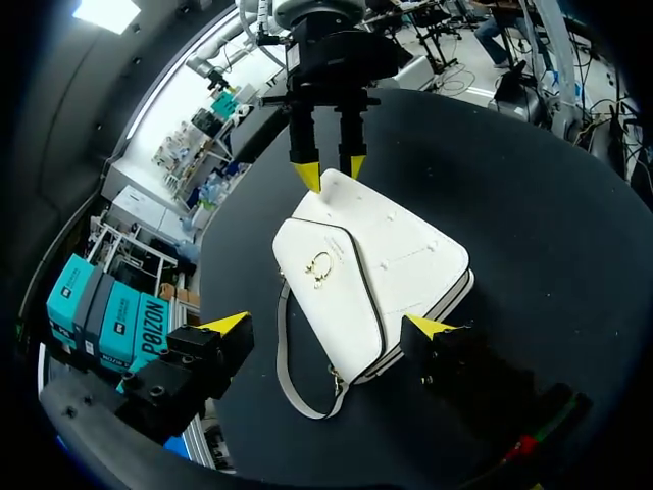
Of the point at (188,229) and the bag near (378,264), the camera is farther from the point at (188,229).
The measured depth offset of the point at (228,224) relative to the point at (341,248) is 38.6 cm.
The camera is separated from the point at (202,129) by 344.2 cm.
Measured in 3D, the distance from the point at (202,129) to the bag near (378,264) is 477.9 cm.
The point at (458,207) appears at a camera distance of 19.2 cm.
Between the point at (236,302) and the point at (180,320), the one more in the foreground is the point at (236,302).
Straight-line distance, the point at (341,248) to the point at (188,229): 464.2 cm.
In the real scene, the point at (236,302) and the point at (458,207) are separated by 39.1 cm, point to point.
